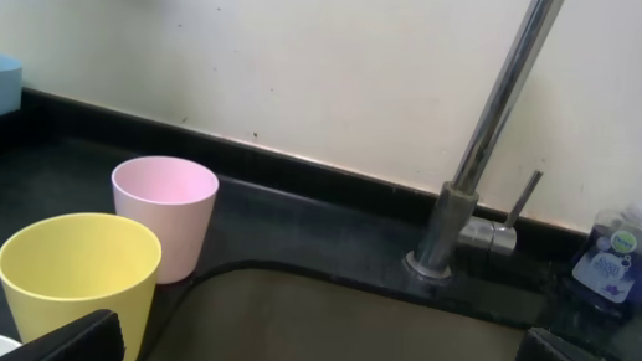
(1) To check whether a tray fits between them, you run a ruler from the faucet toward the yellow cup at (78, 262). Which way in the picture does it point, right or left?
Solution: Left.
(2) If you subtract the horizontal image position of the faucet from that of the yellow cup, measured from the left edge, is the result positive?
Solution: No.
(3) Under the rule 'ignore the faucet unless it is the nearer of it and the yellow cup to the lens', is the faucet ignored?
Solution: Yes.
